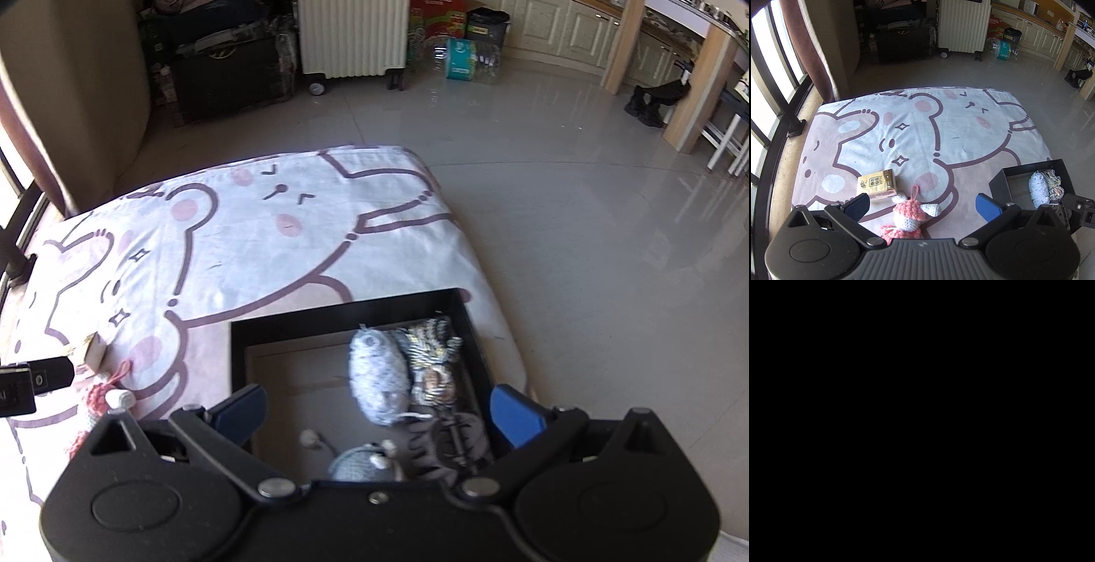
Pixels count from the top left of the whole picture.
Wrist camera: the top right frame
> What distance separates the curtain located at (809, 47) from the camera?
It's 31.0 cm away.
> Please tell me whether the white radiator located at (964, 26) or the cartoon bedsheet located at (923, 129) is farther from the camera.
The farther one is the white radiator.
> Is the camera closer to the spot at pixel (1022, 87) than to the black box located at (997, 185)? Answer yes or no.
no
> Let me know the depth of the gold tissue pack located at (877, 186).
Around 28.2 cm.
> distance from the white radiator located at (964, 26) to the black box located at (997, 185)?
Approximately 105.7 cm.
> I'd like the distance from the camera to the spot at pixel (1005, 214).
About 8.0 cm from the camera.
